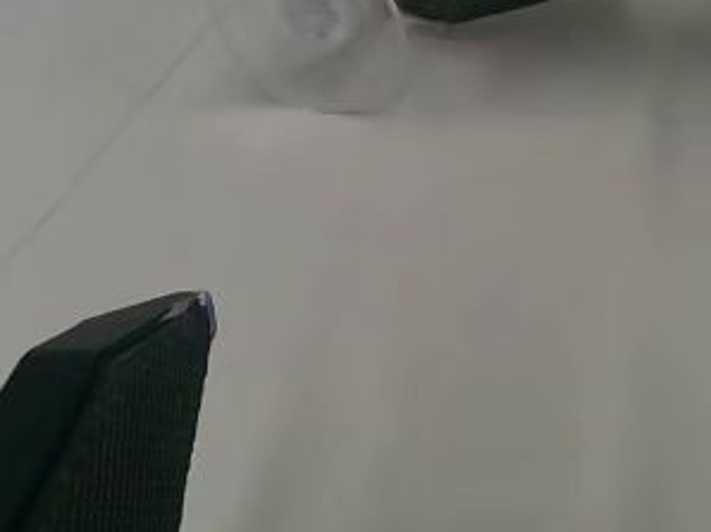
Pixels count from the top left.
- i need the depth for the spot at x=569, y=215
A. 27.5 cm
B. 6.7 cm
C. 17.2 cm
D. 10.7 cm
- A
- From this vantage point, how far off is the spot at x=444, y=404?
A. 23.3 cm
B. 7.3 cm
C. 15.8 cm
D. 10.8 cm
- A
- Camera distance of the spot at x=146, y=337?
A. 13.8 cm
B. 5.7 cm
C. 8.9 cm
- C
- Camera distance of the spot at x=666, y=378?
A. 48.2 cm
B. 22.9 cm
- B
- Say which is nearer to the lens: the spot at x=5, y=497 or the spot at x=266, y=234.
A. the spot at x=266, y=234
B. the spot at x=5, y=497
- B
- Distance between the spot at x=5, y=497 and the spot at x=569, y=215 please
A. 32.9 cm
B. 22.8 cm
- B
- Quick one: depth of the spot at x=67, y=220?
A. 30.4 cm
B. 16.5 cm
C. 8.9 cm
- A
